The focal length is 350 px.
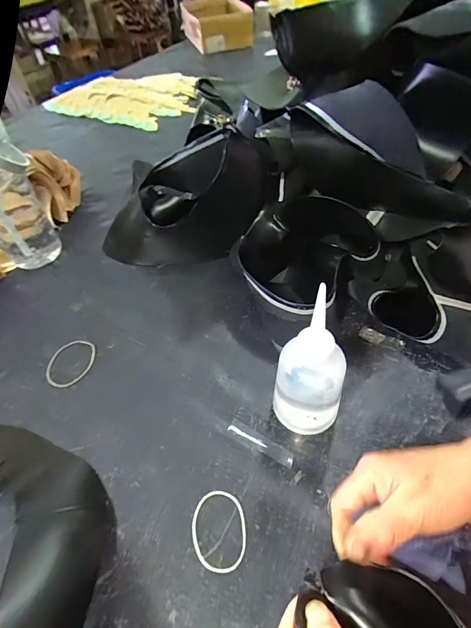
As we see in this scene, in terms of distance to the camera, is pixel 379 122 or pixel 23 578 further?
pixel 379 122

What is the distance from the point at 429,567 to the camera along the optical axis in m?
0.225

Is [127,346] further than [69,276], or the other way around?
[69,276]

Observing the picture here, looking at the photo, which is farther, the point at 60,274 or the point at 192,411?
the point at 60,274

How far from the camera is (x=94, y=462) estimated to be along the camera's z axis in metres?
0.346

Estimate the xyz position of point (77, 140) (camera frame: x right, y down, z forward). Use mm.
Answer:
(-336, -369, 750)

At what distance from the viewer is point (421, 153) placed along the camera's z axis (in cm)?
35.5

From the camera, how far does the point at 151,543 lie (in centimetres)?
29.8

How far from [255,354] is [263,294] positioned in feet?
0.235

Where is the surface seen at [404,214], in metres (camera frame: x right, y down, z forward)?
(0.206, -0.121, 0.430)

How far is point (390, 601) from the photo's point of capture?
216 millimetres

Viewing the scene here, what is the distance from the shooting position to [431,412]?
1.164 feet

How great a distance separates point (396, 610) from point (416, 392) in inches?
8.05

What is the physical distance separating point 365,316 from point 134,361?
28.4cm

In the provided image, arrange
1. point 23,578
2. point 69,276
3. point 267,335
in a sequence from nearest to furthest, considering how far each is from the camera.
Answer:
point 23,578 → point 267,335 → point 69,276

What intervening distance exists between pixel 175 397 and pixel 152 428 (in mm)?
40

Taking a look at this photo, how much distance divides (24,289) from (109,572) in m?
0.380

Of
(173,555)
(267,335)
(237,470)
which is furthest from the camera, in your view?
(267,335)

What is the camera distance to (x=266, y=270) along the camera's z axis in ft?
1.545

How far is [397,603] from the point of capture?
215 mm

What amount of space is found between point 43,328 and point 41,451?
168 millimetres

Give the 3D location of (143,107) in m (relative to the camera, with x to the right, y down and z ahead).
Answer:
(-0.214, -0.481, 0.819)

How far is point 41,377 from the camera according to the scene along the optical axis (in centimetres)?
40.9
